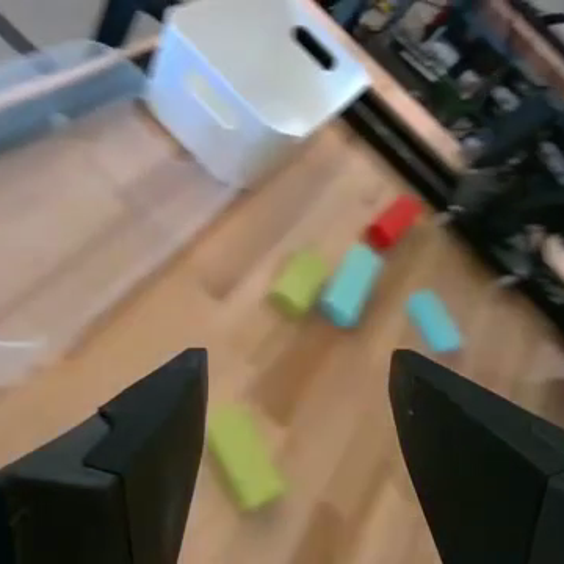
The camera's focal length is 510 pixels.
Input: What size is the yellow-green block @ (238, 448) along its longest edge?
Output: 6.2 cm
